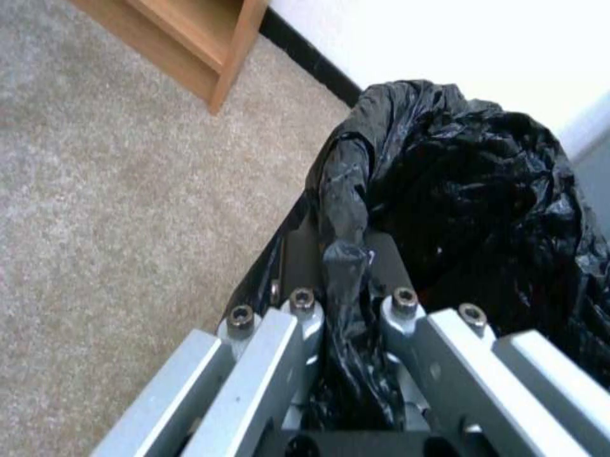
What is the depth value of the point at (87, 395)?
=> Roughly 263 mm
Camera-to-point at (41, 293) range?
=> Roughly 276 mm
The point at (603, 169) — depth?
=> Roughly 746 mm
